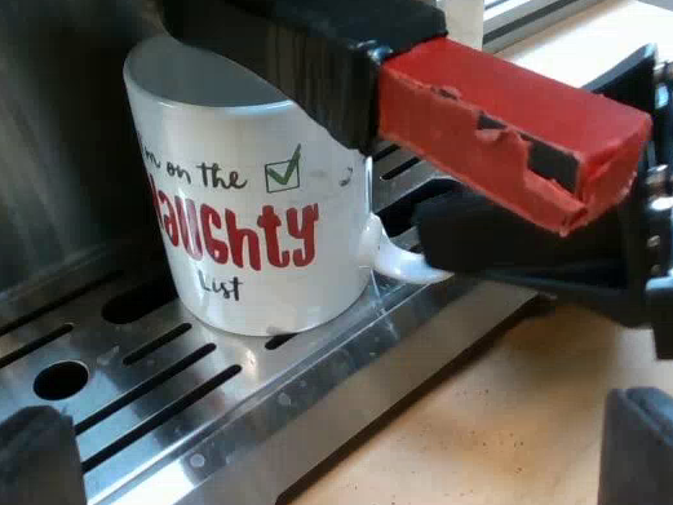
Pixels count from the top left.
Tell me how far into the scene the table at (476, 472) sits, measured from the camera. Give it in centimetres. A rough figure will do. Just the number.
31
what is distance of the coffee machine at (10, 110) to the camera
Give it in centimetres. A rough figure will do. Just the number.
28
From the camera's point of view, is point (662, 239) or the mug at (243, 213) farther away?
mug at (243, 213)
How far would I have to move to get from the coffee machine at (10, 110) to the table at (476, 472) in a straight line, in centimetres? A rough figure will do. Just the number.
22
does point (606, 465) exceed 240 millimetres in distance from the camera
no
